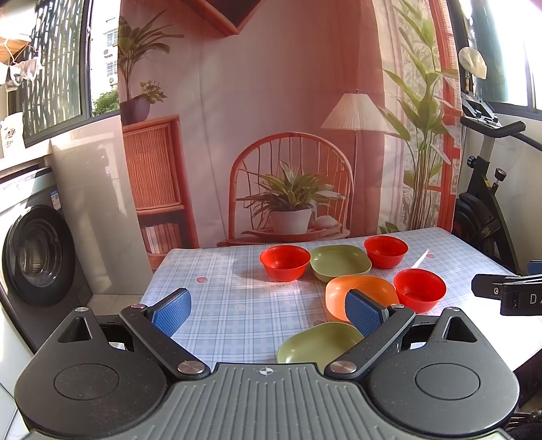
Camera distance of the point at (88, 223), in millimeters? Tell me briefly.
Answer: In this image, the depth of the point at (88, 223) is roughly 1171 mm.
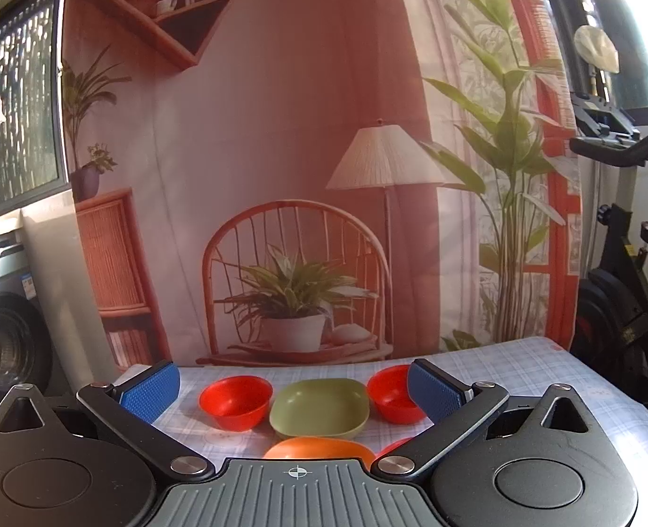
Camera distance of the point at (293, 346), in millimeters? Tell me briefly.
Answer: In this image, the depth of the point at (293, 346) is roughly 787 mm.
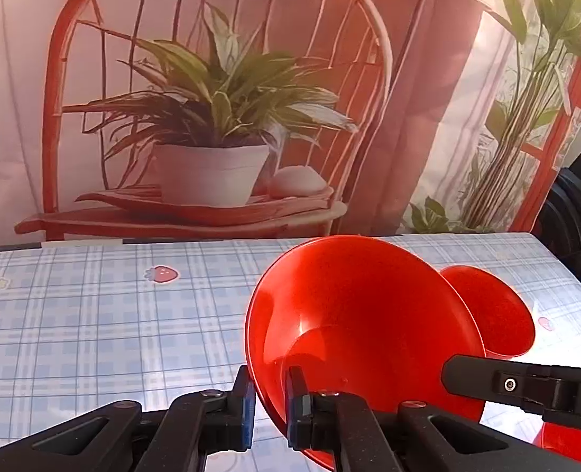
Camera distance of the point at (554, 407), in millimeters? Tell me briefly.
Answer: In this image, the depth of the point at (554, 407) is roughly 103 mm.
